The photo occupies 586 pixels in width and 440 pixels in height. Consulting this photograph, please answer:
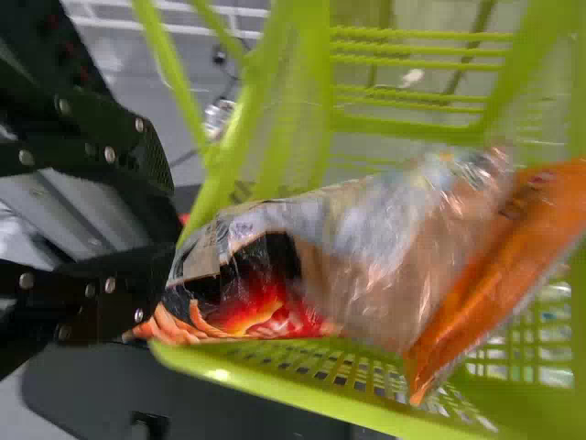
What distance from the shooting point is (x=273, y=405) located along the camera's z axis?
589 mm

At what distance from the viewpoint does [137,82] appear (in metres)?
1.573

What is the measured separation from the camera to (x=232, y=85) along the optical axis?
1.508 m

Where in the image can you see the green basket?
(211, 370)

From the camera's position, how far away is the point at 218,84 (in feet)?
4.984

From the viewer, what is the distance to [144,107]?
1.492 metres
